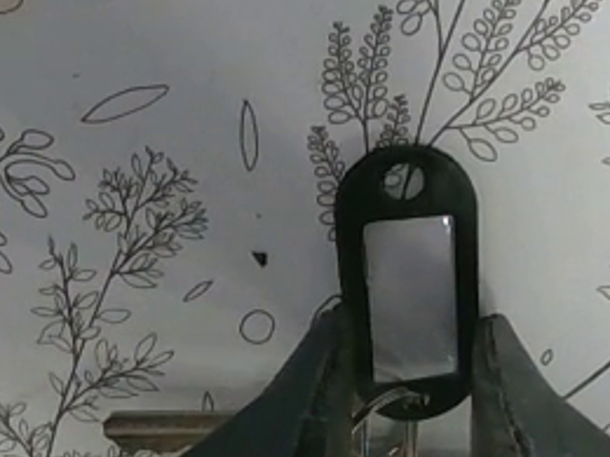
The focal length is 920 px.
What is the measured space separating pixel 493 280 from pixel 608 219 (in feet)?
0.067

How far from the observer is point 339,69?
13.3cm

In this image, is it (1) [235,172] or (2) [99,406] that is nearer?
(1) [235,172]

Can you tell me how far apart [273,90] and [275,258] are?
0.028m

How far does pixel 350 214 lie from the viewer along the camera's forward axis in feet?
0.462

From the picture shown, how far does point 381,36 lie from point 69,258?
6.1cm

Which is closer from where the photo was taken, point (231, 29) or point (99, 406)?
point (231, 29)

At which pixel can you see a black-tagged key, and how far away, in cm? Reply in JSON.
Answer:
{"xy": [407, 275], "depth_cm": 14.4}

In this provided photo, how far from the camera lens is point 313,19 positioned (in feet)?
0.429

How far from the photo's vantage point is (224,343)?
155 millimetres

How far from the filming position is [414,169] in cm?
13.8

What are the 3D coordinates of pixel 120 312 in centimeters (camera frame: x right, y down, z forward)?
(-3.0, 1.4, 15.5)

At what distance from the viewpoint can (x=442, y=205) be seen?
139mm

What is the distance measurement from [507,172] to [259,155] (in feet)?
0.123

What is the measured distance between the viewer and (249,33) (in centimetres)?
13.3

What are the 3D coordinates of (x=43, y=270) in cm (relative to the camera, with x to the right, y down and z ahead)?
(-4.1, 0.7, 15.3)

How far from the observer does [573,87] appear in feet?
0.428
